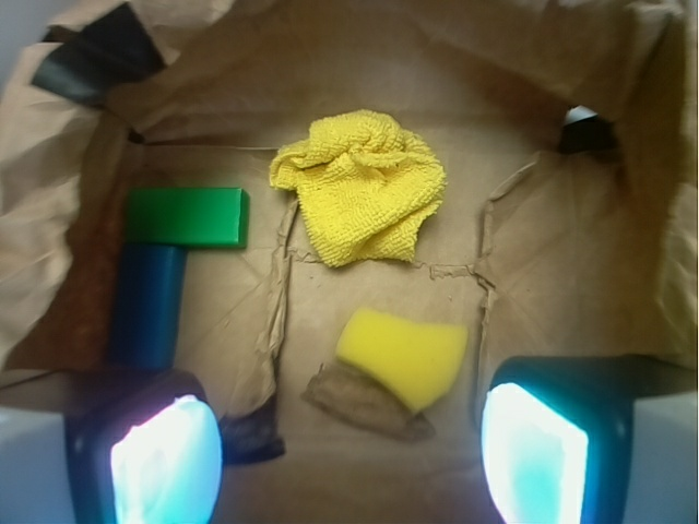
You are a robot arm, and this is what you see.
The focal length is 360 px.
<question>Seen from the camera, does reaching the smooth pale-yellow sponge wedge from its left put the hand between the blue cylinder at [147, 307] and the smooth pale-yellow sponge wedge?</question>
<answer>yes</answer>
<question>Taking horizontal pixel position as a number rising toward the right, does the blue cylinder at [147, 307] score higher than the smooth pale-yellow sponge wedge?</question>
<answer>no</answer>
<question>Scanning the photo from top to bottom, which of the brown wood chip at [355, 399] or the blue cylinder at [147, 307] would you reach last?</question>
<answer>the brown wood chip</answer>
